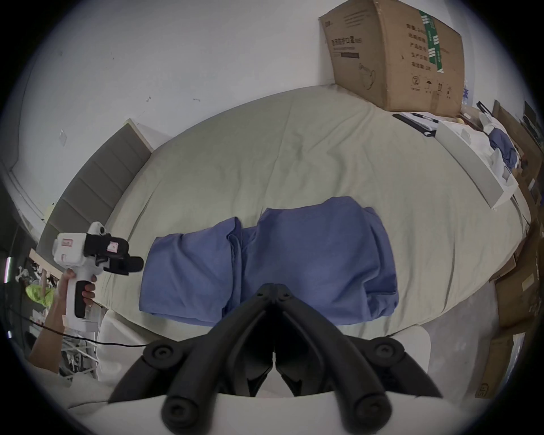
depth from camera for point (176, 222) 0.355 meters
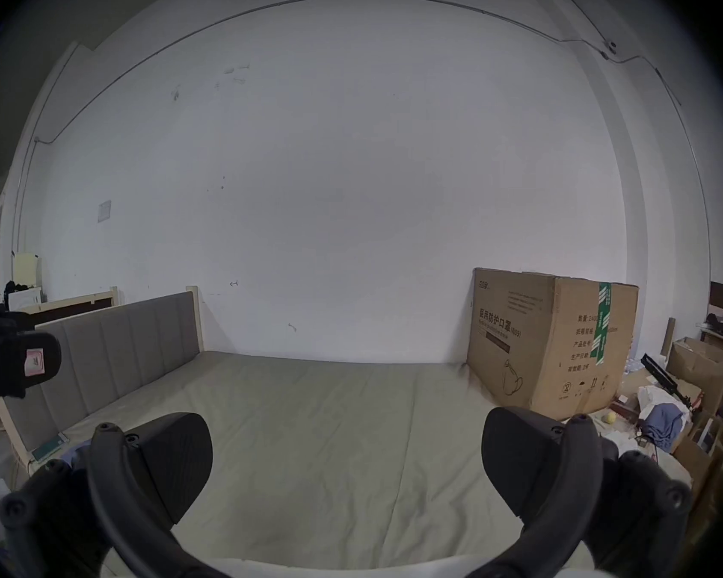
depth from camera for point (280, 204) 1.152 meters
